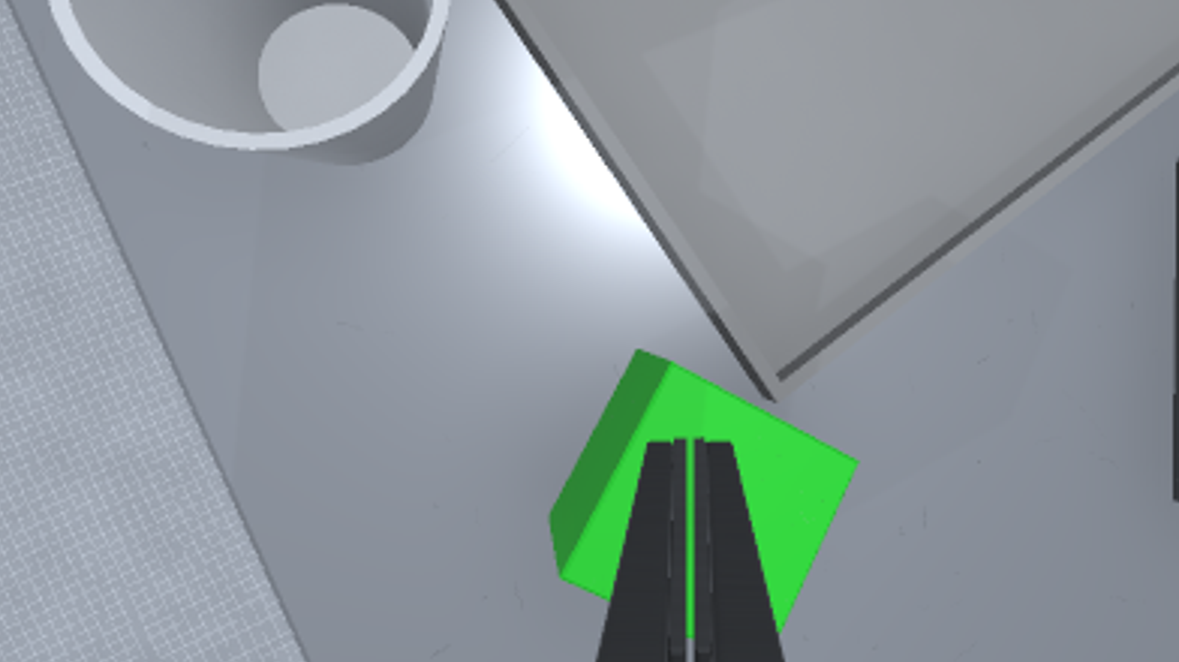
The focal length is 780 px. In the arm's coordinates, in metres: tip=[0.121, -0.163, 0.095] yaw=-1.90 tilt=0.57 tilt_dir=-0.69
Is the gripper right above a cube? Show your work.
Cube: pixel (768, 458)
Where the gripper would land: (601, 391)
Gap right in the picture ≈ 0.034 m
Gap up in the picture ≈ -0.012 m
Picture right, in the arm's axes = (cos(yaw), sin(yaw)) = (cos(-1.90), sin(-1.90)) = (-0.323, -0.946)
Picture up, in the arm's axes = (-sin(yaw), cos(yaw)) = (0.946, -0.323)
Move = gap right * picture right + gap up * picture up = 0.034 * (-0.323, -0.946) + (-0.012) * (0.946, -0.323) = (-0.022, -0.028) m
Goal = tip + move = (0.121, -0.163) + (-0.022, -0.028) = (0.099, -0.191) m
Length of the move = sqrt((-0.022)^2 + (-0.028)^2) = 0.036 m
Lined up (within 0.02 m)? 0.036 >= 0.02, so no
